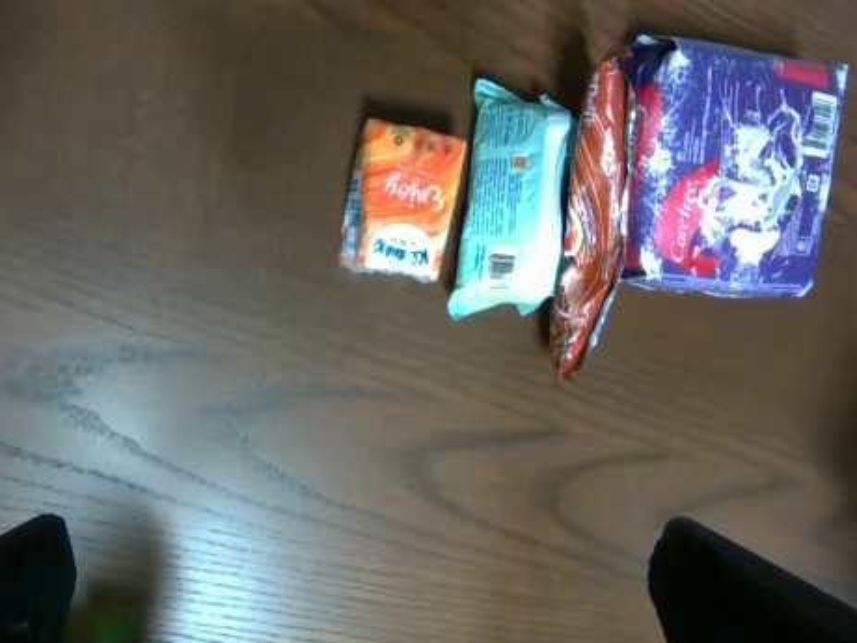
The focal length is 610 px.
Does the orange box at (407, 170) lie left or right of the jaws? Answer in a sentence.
For the orange box, it's right.

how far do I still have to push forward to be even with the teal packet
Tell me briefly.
Close to 233 mm.

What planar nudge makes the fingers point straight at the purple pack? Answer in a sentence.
Correction is 193 mm to the right and 36 mm up.

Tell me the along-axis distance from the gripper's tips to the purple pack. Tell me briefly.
Still 256 mm.

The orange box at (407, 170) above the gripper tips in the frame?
Yes.

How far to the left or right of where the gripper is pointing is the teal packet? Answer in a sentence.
It comes to 78 mm to the right.

